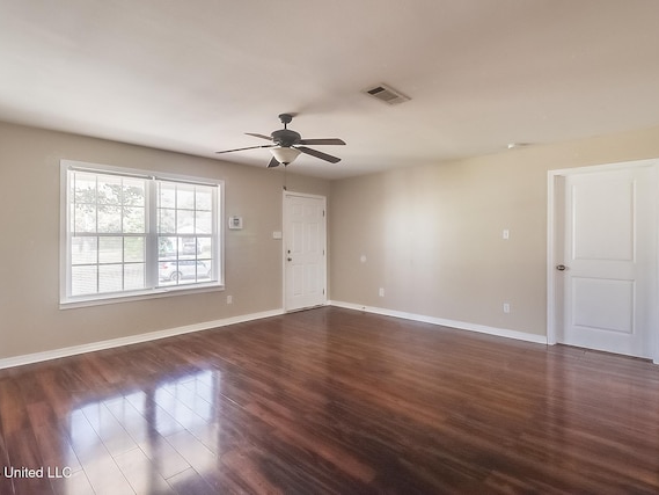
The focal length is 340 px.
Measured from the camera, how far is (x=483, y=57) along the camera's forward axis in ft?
6.98

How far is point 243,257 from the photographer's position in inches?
212

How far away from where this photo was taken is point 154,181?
4446 millimetres

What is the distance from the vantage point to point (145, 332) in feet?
14.4

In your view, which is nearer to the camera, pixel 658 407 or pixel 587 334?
pixel 658 407

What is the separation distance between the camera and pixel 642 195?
3483 mm

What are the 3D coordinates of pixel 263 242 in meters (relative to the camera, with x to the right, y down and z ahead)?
(-1.09, -0.08, 5.62)

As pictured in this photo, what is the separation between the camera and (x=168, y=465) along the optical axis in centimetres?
194

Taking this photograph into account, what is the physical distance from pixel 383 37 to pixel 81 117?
9.92 ft

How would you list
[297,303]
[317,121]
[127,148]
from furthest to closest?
[297,303] > [127,148] > [317,121]

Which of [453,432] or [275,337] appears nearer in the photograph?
[453,432]

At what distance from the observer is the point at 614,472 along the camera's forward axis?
5.88 ft

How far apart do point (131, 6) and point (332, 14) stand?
102 cm

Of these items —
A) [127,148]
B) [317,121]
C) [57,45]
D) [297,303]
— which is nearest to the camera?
[57,45]

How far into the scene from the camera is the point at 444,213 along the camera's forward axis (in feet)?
16.5

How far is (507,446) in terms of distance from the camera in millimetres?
2034

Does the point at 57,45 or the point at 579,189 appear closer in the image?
the point at 57,45

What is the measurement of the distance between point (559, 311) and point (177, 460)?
14.0 feet

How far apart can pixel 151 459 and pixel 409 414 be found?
5.52 ft

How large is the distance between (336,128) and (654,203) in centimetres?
338

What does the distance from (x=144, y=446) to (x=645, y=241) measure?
4.88 meters

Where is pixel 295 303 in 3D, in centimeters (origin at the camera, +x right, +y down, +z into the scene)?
(-60, 100, 609)

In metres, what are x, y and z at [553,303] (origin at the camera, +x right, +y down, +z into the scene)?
(2.73, 0.68, 4.02)
